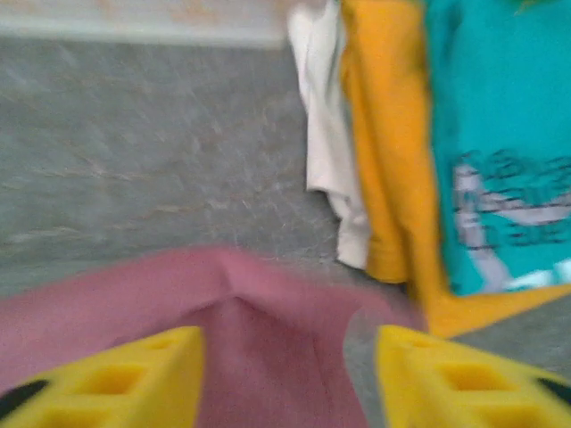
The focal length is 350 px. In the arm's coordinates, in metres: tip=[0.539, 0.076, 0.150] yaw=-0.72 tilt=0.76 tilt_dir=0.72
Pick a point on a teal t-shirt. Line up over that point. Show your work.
Teal t-shirt: at (500, 107)
Where the gripper would land: (265, 327)
Gap right in the picture ≈ 0.131 m
Gap up in the picture ≈ 0.123 m
Picture right, in the arm's axes = (cos(yaw), sin(yaw)) = (cos(-0.72), sin(-0.72)) = (0.752, -0.659)
Picture up, in the arm's axes = (-sin(yaw), cos(yaw)) = (0.659, 0.752)
Move = gap right · picture right + gap up · picture up = 0.131 · (0.752, -0.659) + 0.123 · (0.659, 0.752) = (0.180, 0.006) m
New position = tip + move = (0.539, 0.076) + (0.180, 0.006) = (0.719, 0.082) m
Length of the move = √(0.180² + 0.006²) = 0.180 m
Lined up already (within 0.02 m)? 0.180 ≥ 0.02, so no
